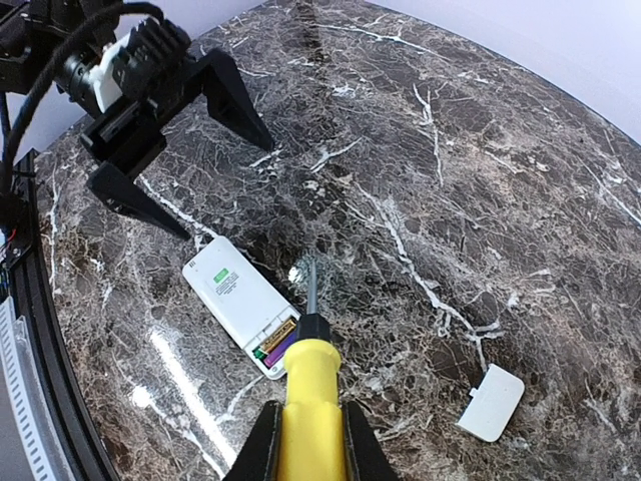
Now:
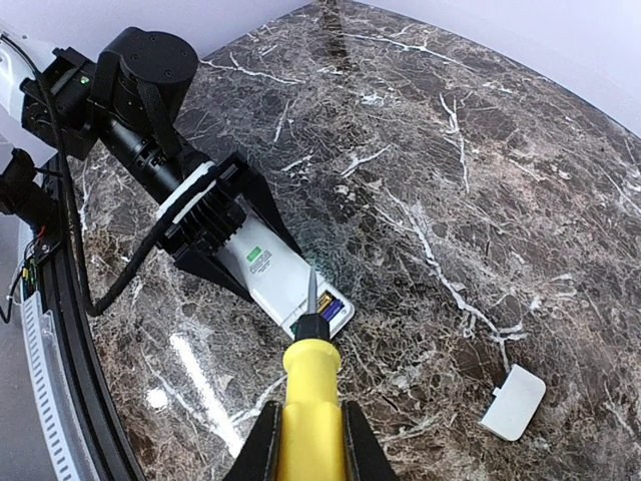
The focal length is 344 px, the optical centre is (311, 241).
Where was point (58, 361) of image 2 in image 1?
[32, 367]
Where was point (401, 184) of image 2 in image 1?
[372, 179]
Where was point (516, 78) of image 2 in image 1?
[492, 68]
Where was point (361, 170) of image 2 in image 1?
[331, 165]
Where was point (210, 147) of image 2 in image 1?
[178, 144]
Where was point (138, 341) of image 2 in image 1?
[109, 345]
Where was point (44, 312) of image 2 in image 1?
[17, 317]
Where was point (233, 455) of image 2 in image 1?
[209, 460]
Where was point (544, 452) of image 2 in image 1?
[524, 452]
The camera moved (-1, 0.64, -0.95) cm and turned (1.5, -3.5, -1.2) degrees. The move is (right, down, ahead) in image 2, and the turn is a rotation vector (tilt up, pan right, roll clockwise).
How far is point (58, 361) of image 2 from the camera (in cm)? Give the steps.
In image 1: (32, 367)
Lens distortion: too large to triangulate
Depth ≈ 32.1 cm
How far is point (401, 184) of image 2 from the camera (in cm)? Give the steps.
In image 1: (372, 179)
Lens distortion: small
Corrected for the turn = (372, 179) rotated by (-1.5, 3.5, 1.2) degrees = (395, 189)
Parallax in x = 395 − 401 = -6 px, too small to triangulate
Depth ≈ 34.7 cm
